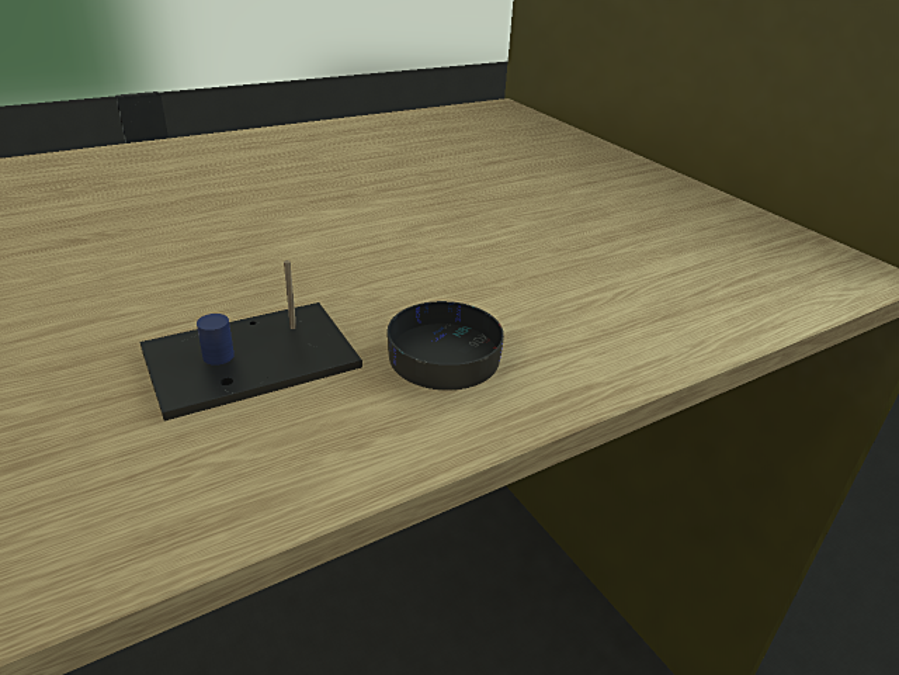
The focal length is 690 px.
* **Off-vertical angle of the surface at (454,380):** 4°
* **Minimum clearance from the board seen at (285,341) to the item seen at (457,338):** 2.3 cm
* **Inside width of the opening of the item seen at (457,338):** 9.6 cm
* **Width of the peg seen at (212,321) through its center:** 2.5 cm
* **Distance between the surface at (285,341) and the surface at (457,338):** 15.0 cm
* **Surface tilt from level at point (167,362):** 0°
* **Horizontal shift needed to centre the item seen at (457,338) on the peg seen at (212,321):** 18.9 cm
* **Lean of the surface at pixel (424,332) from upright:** 88°
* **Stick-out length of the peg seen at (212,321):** 3.4 cm
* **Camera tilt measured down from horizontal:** 33°
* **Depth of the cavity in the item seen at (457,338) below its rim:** 2.2 cm
